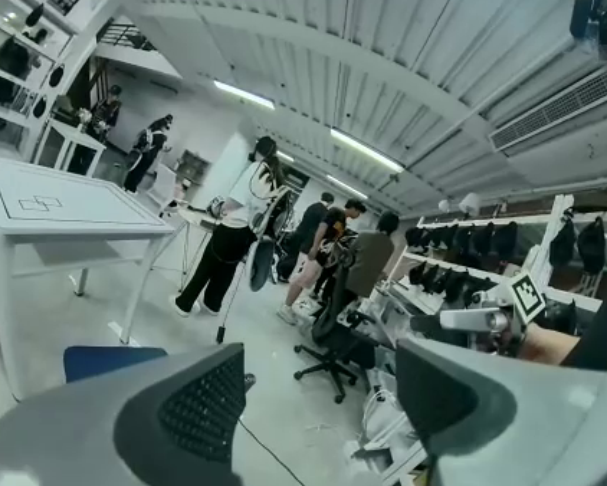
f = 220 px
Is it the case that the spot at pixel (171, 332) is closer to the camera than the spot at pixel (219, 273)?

Yes.

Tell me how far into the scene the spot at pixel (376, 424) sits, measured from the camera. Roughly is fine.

Approximately 1.0 m.

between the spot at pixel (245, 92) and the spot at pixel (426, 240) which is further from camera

The spot at pixel (245, 92).

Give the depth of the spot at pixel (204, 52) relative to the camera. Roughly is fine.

Approximately 2.8 m.

